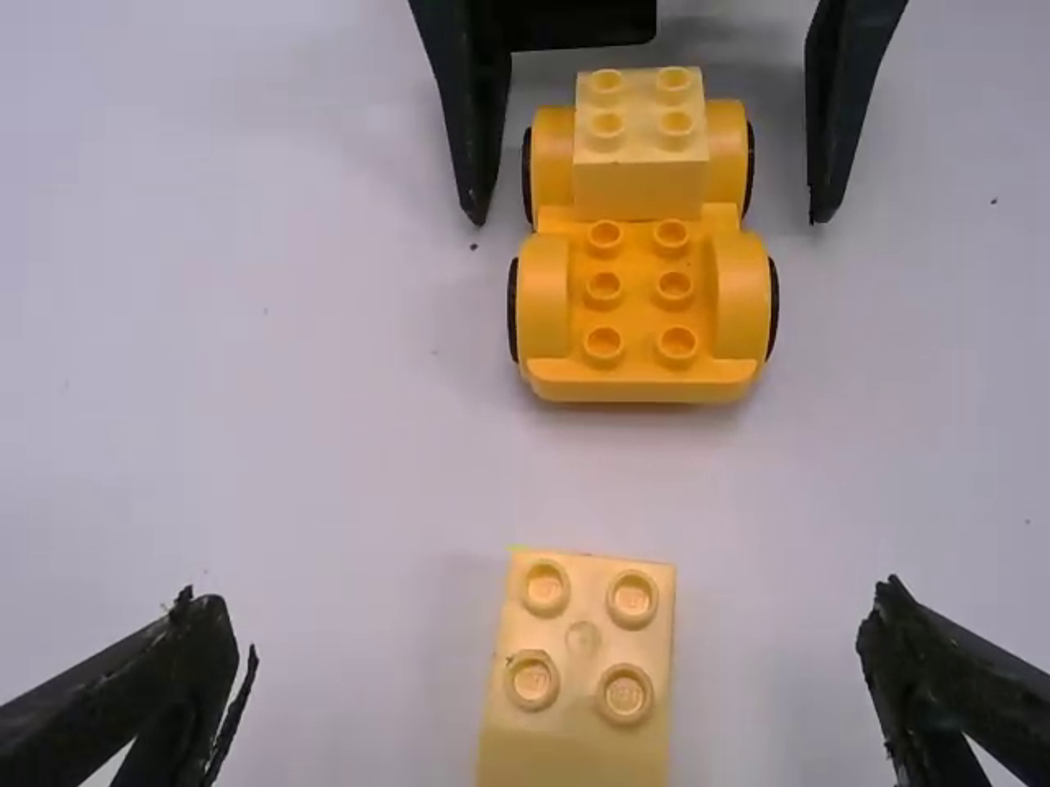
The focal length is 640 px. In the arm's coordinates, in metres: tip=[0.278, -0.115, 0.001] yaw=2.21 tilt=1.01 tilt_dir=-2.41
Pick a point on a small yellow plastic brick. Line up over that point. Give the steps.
Small yellow plastic brick: at (578, 714)
Going straight down, the gripper lands at: (561, 658)
Gap right in the picture: about 0.003 m
Gap up in the picture: about -0.009 m
Picture right, in the arm's axes = (cos(yaw), sin(yaw)) = (cos(2.21), sin(2.21)) = (-0.597, 0.803)
Picture up, in the arm's axes = (-sin(yaw), cos(yaw)) = (-0.803, -0.597)
Move = gap right * picture right + gap up * picture up = 0.003 * (-0.597, 0.803) + (-0.009) * (-0.803, -0.597) = (0.005, 0.008) m
Goal = tip + move = (0.278, -0.115) + (0.005, 0.008) = (0.283, -0.107) m
Length of the move = sqrt(0.005^2 + 0.008^2) = 0.009 m
Lined up already (within 0.02 m)? 0.009 < 0.02, so yes
